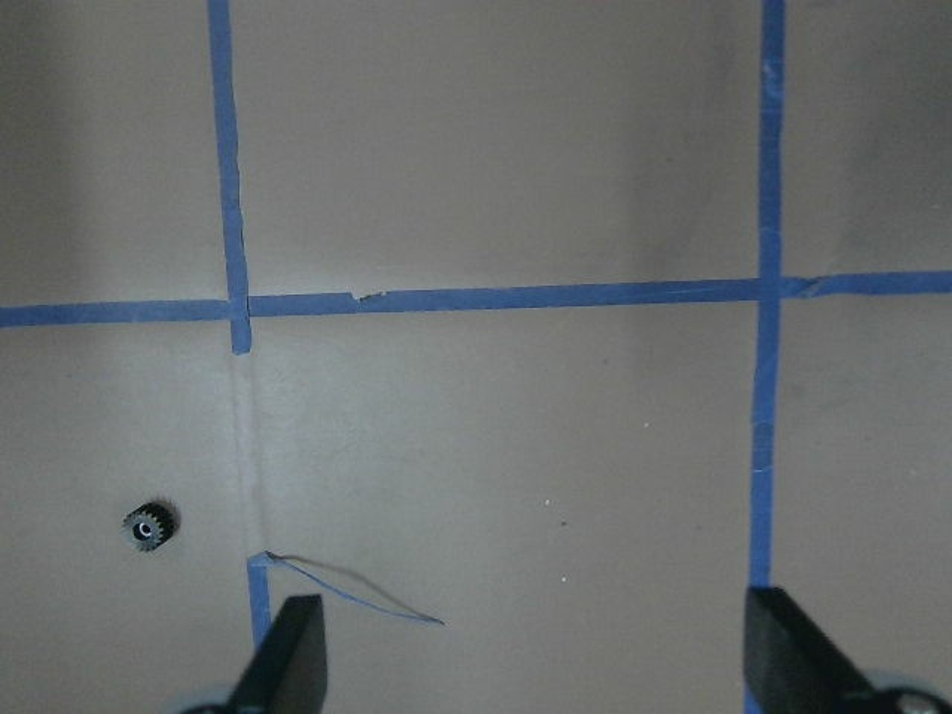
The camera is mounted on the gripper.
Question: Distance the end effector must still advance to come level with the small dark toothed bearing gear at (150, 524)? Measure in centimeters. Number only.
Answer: 17.5

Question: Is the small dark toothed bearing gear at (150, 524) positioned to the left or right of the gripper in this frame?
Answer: left

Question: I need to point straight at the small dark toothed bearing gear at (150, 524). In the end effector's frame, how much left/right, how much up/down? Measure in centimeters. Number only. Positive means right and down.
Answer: -17.4, 4.4

